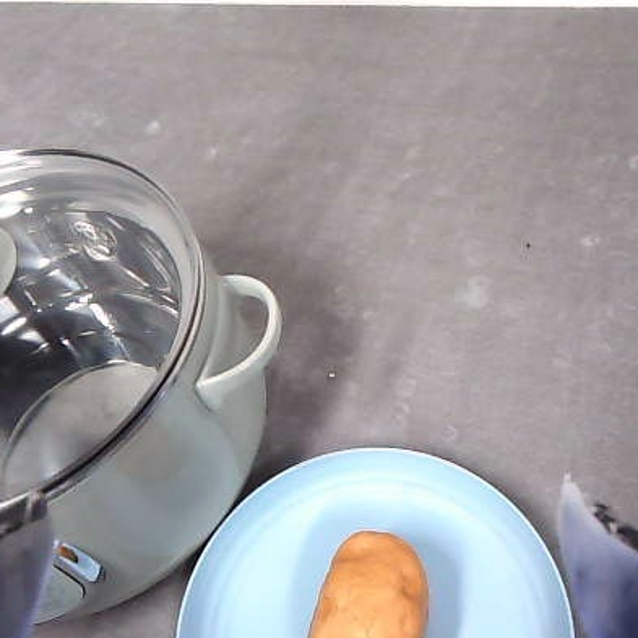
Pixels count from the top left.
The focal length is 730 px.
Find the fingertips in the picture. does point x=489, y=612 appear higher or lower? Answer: lower
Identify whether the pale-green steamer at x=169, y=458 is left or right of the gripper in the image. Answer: left
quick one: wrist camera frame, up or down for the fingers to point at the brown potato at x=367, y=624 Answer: down
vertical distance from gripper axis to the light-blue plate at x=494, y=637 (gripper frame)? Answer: down 7.3 in
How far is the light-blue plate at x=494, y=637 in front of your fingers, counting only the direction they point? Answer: 7.2 in
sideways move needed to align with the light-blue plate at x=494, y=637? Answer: right 3.7 in
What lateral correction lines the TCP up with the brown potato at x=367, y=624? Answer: right 1.0 in
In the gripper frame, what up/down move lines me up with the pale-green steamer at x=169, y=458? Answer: down 3.8 in
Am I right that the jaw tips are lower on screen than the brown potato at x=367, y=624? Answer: no
